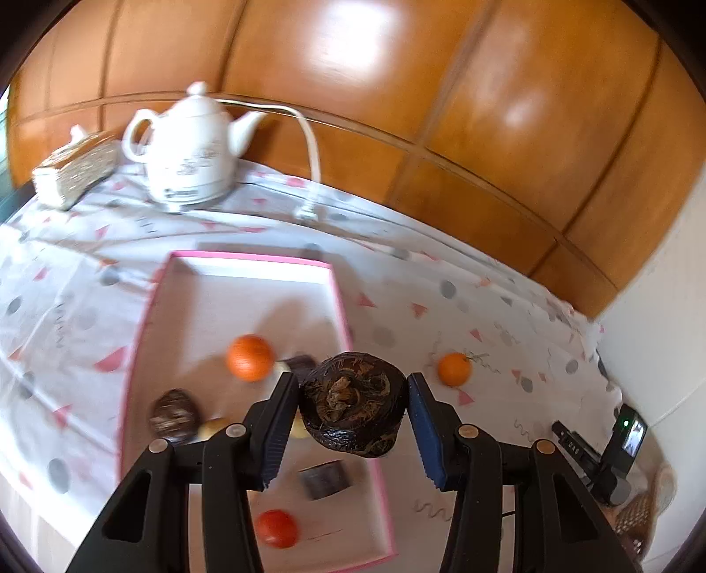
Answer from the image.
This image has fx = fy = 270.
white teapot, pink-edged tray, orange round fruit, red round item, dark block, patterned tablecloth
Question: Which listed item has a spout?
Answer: Teapot

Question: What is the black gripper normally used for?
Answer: It is used to grasp and move objects.

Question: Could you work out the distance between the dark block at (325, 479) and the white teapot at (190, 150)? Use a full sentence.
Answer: Going straight from the dark block at (325, 479) to the white teapot at (190, 150) covers 41 centimeters.

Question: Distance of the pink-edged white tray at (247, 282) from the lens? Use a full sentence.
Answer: The picture puts the pink-edged white tray at (247, 282) at a depth of 29 centimeters.

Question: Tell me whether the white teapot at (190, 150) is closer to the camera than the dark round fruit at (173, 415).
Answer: No

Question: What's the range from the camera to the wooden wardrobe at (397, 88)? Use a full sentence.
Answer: From where the picture was taken, the wooden wardrobe at (397, 88) is about 33 centimeters away.

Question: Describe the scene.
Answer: A black gripper holds a dark round item above a table covered with a patterned white cloth. Below it is a pink-edged white tray with round, fruit-like items and dark blocks, and an orange item lies to the right of the tray. A white pot with a cord stands at the back, in front of a curved wooden panel.

